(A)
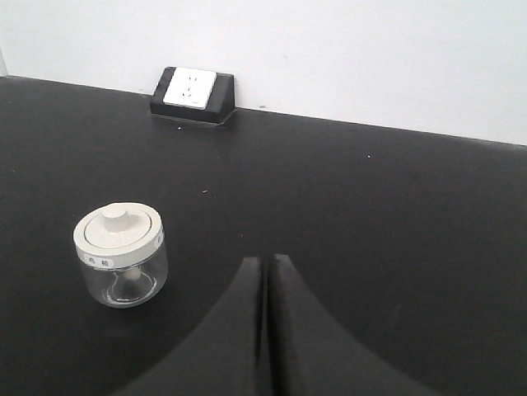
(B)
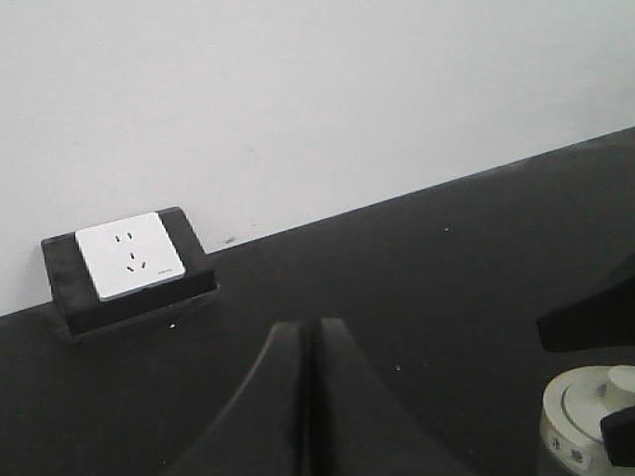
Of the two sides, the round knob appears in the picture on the right.
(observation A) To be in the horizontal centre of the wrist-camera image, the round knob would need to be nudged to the right.
